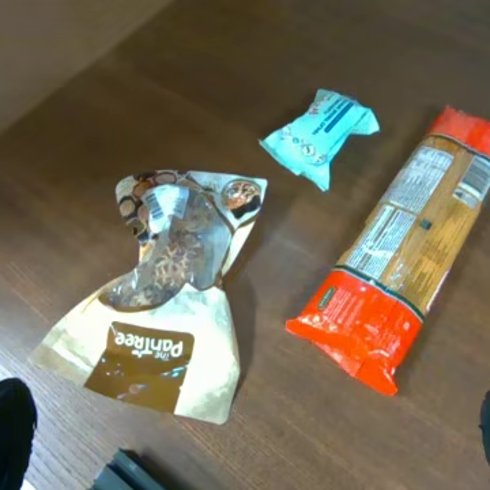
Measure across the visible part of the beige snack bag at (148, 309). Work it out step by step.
True size: about 19.9 cm
Edges: (126, 402), (182, 173)
Apparent size = sqrt((182 - 126)^2 + (402 - 173)^2) = 236 px
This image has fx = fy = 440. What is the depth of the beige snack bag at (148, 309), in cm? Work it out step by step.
Distance from the camera = focal length * true size / apparent size = 440 * 19.9 / 236 = 37.1 cm
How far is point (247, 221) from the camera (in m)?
0.41
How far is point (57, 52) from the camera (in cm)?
51.3
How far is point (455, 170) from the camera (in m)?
0.42
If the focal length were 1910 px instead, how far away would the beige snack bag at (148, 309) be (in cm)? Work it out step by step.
Distance from the camera = focal length * true size / apparent size = 1910 * 19.9 / 236 = 161.1 cm
